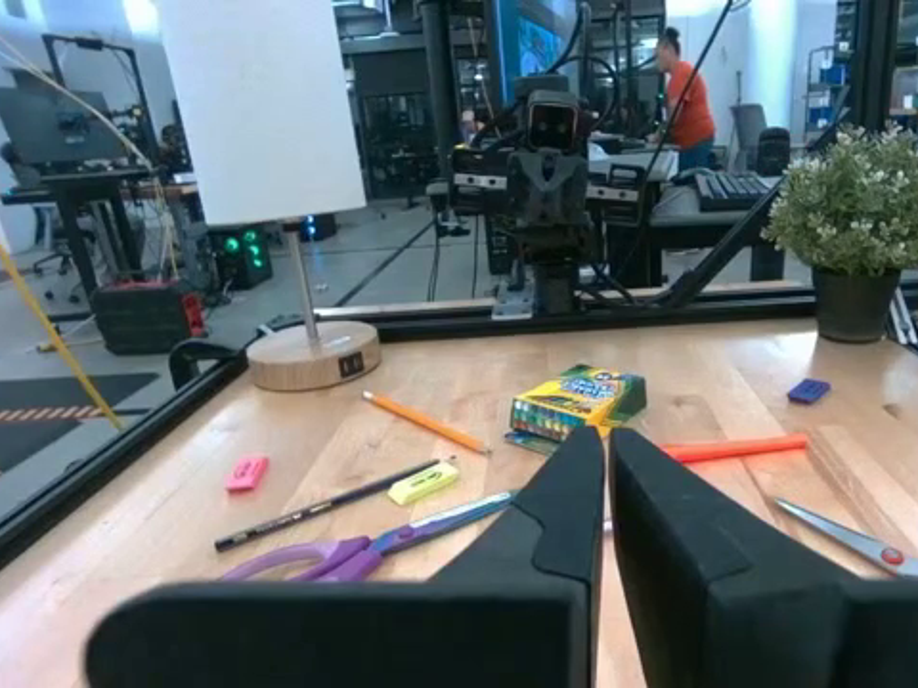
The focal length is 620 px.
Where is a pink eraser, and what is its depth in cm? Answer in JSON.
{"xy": [249, 469], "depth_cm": 47.5}
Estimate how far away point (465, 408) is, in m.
0.57
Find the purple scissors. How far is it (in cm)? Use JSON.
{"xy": [350, 557], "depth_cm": 36.7}
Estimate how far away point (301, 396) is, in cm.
62.0
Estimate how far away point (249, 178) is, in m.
0.57
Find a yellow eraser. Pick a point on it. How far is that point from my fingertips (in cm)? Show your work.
Where the fingertips would meet: pixel (606, 457), depth ~ 11.0 cm
Yellow eraser: pixel (427, 480), depth ~ 44.8 cm
Ahead = object depth - fingertip depth = 44.8 - 11.0 = 33.8 cm
Right of the fingertips ~ -9.8 cm
Down from the fingertips ~ 7.6 cm
Total distance = sqrt(ahead**2 + right**2 + down**2) = sqrt(33.8**2 + (-9.8)**2 + 7.6**2) = 36.0 cm
